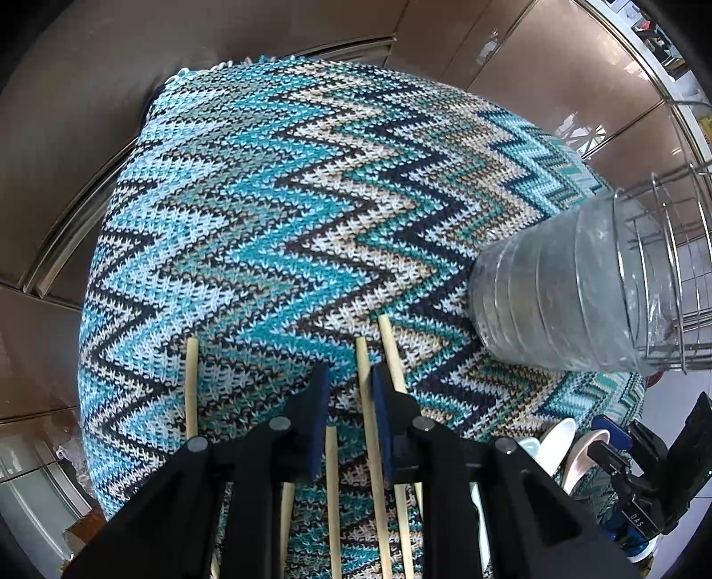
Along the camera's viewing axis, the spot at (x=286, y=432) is 7.5 centimeters out.
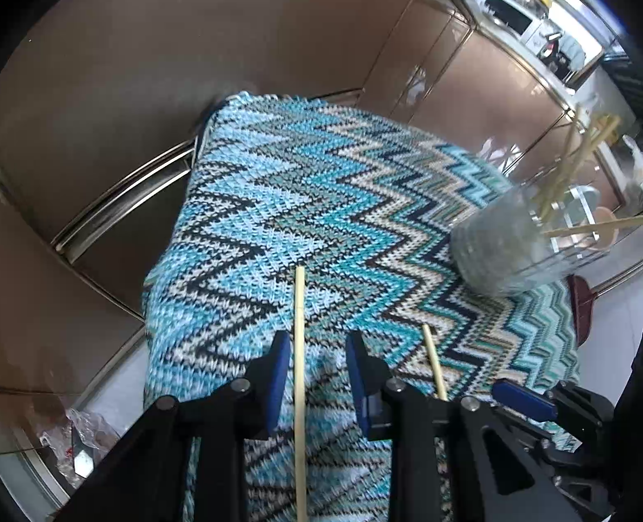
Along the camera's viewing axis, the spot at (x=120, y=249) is 23.4 centimeters out.
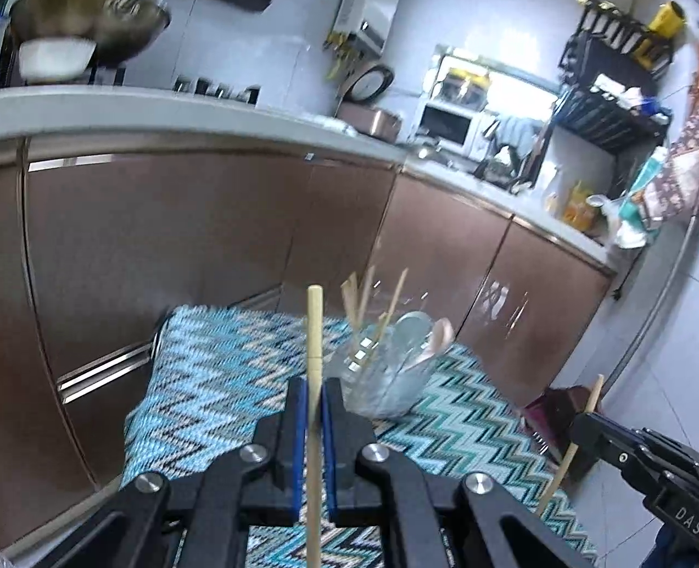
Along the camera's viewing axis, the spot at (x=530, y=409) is 87.5 centimeters out.
